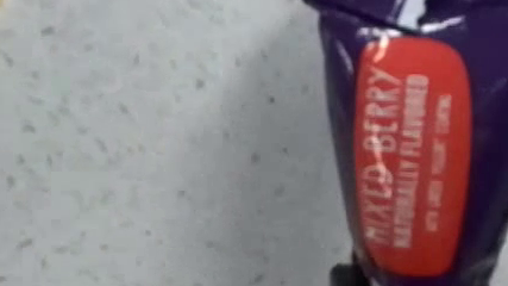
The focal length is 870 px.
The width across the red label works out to 1.7 cm.
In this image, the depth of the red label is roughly 12.1 cm.
